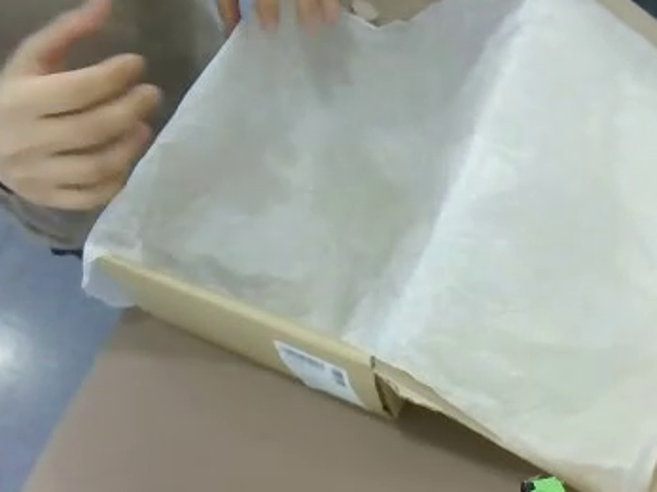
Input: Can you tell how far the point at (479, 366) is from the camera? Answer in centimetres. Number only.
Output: 38.2
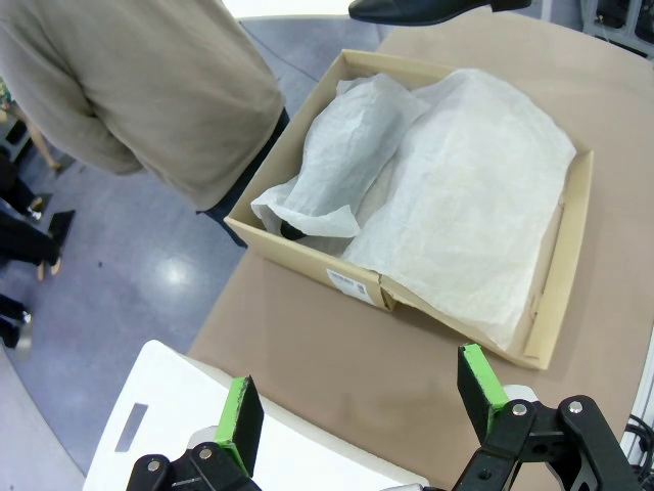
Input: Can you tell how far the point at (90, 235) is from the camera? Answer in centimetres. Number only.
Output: 209.7
